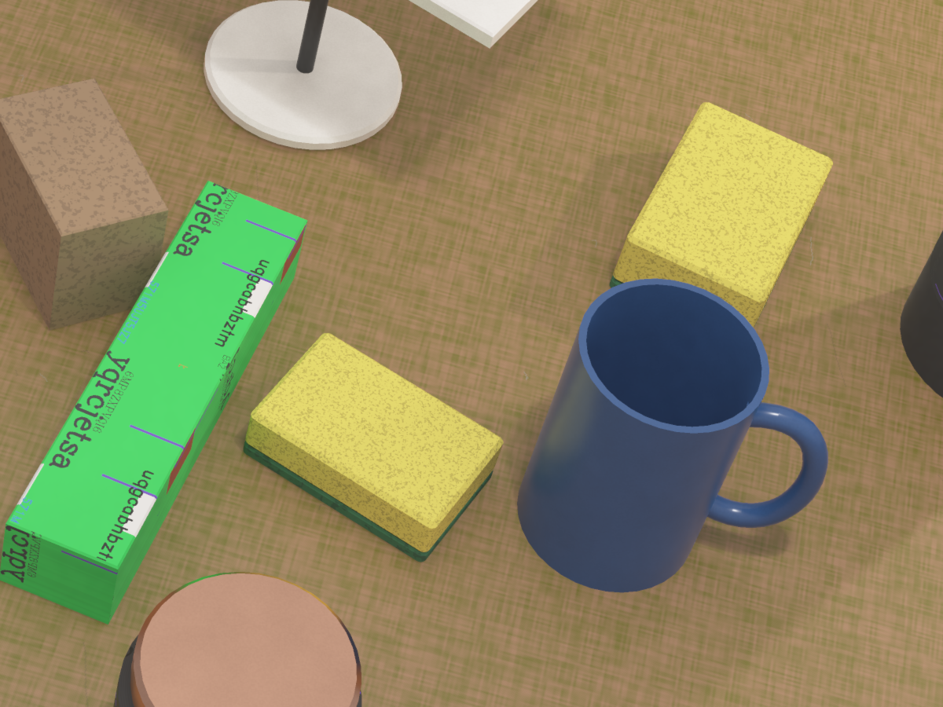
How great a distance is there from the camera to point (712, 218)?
114.0cm

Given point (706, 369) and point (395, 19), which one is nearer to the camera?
point (706, 369)

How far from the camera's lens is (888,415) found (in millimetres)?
1136

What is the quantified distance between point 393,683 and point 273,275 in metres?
0.18

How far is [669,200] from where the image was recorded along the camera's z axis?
1.14 m

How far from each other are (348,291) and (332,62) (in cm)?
12.9

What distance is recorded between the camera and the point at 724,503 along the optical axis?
41.27 inches

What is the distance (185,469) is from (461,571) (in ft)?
0.38

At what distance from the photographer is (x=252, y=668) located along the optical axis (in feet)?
2.86

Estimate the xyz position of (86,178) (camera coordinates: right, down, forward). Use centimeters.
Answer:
(-15.4, -7.0, 104.6)

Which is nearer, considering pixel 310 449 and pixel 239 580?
pixel 239 580

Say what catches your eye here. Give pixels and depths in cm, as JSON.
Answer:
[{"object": "mug", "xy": [641, 472], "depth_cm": 98.6}]

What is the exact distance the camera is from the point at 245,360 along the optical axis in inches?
42.09

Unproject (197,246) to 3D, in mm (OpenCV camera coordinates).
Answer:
(-112, -44, 1064)

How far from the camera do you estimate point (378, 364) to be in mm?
1062

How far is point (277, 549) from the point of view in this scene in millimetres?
1027

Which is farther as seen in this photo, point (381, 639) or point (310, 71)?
point (310, 71)

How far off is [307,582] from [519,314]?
174mm
